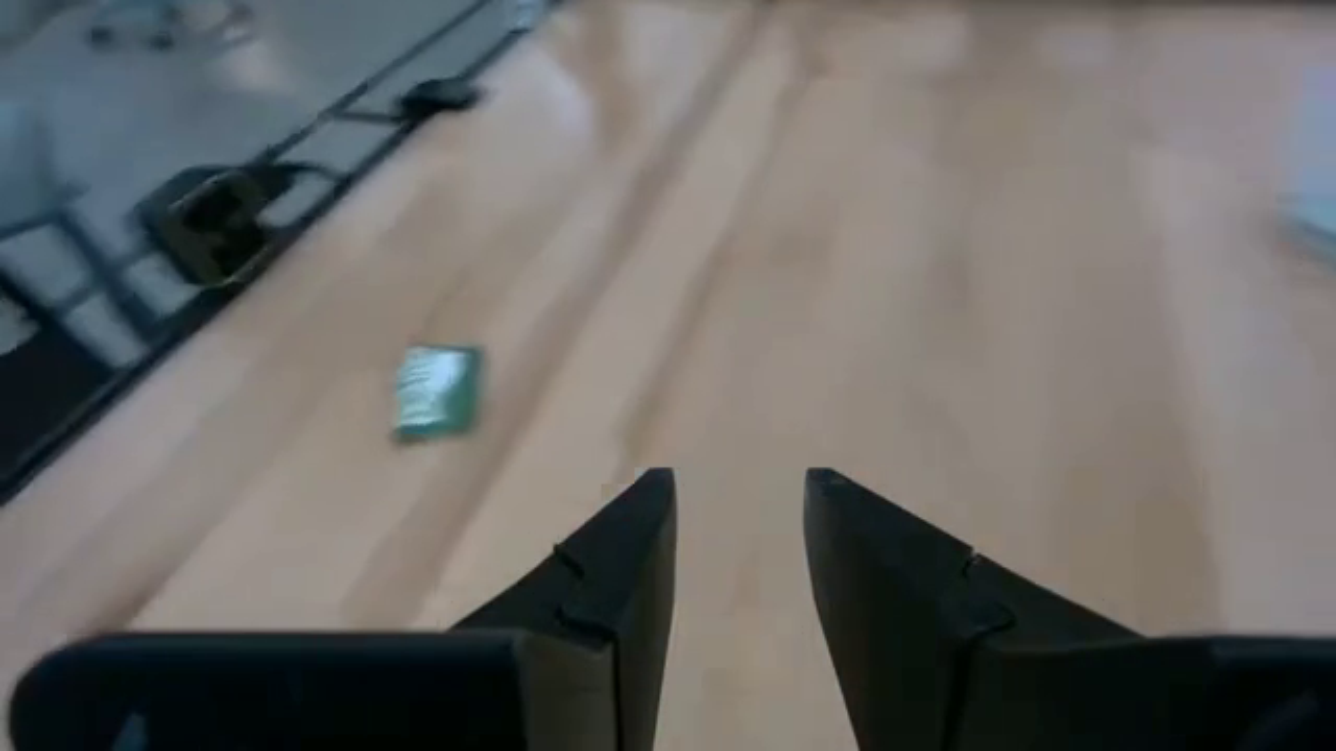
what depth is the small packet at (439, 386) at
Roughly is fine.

about 27 cm

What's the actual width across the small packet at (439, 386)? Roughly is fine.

about 3 cm

